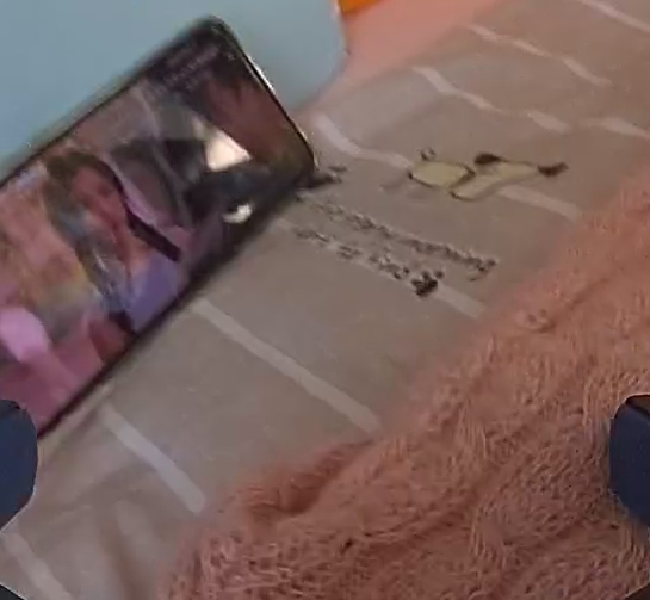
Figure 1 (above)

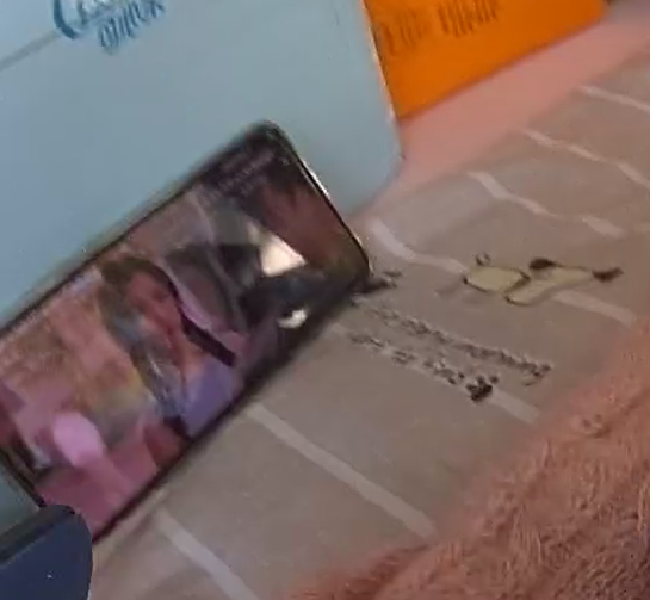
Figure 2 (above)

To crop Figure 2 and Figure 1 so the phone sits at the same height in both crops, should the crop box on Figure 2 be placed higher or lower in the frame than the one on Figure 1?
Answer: lower
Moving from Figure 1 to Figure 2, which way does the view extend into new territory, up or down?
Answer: up
